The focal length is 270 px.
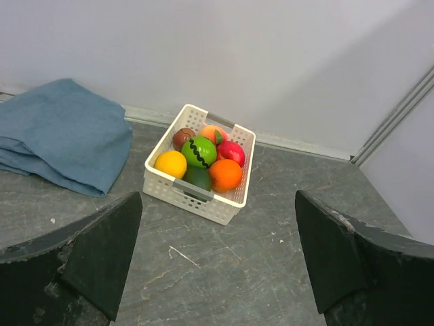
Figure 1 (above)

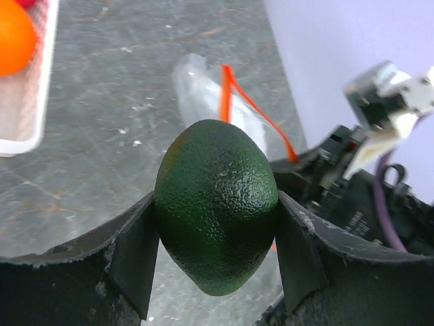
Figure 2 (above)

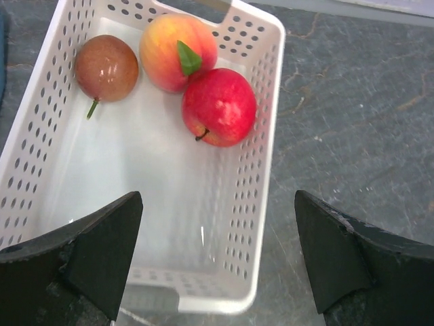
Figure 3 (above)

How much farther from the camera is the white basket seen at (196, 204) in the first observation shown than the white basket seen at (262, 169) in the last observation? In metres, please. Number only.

0.283

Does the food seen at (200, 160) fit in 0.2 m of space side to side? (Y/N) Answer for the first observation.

Y

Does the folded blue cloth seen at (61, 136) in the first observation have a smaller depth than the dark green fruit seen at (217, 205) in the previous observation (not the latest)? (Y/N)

N

